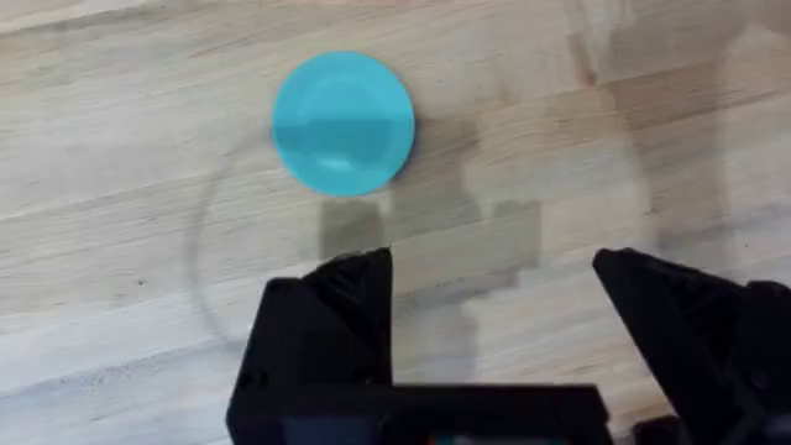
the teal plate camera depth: 37 cm
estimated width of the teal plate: 12 cm
